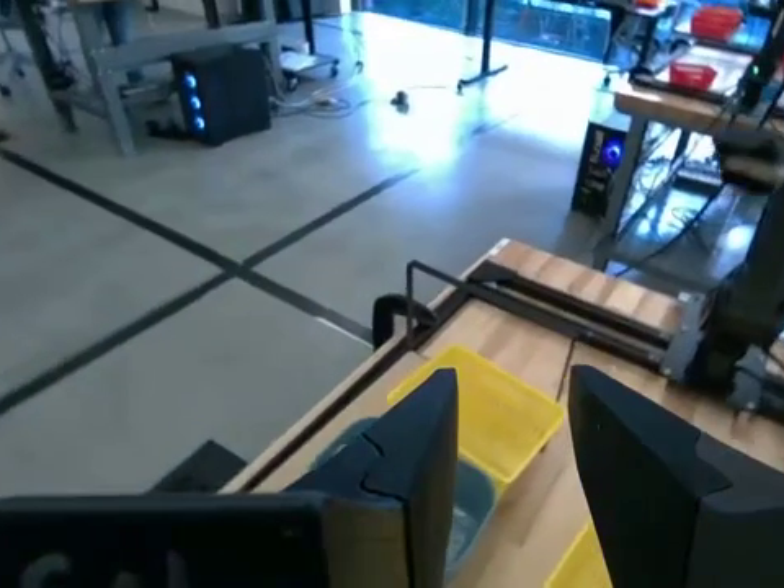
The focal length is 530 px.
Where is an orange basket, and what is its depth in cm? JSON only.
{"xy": [693, 75], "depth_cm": 188.8}
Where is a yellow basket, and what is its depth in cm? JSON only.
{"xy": [512, 417], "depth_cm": 59.4}
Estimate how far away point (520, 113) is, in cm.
429.5
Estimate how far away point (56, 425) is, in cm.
160.4
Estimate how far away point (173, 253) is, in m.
2.37
